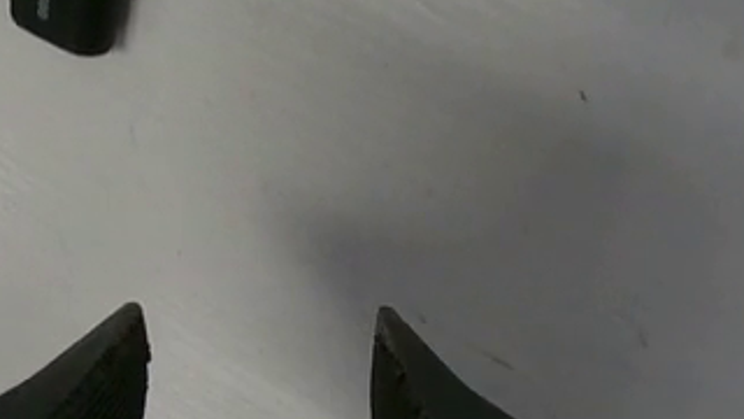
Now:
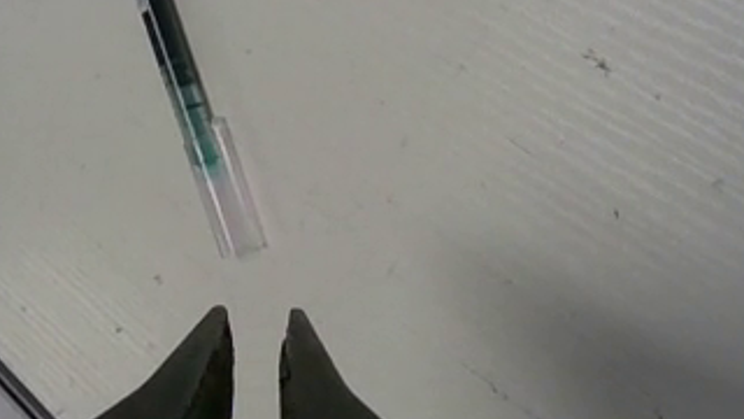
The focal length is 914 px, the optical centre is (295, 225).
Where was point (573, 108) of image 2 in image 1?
out of view
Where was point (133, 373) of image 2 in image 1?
out of view
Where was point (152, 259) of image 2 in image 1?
out of view
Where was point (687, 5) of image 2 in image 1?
out of view
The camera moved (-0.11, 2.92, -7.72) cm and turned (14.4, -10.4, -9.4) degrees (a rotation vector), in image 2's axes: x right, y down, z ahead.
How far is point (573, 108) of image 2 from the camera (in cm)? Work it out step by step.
Match in image 1: out of view, so can't triangulate
Estimated depth ≈ 22.2 cm
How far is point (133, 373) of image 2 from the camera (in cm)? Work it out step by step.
Match in image 1: out of view, so can't triangulate
Estimated depth ≈ 35.5 cm
